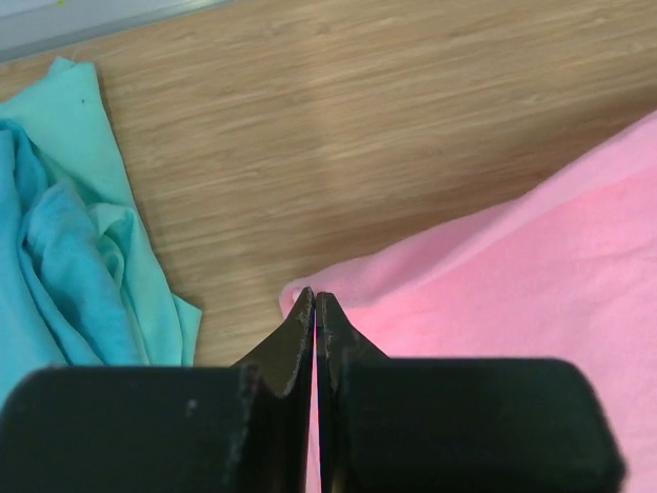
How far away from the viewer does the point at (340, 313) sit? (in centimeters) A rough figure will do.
12 centimeters
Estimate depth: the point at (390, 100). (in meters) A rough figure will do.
0.26 meters
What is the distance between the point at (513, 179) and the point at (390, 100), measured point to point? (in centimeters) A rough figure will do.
9 centimeters
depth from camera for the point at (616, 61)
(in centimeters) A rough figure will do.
25 centimeters
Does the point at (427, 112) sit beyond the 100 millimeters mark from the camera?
yes
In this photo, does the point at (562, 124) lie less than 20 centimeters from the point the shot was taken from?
no
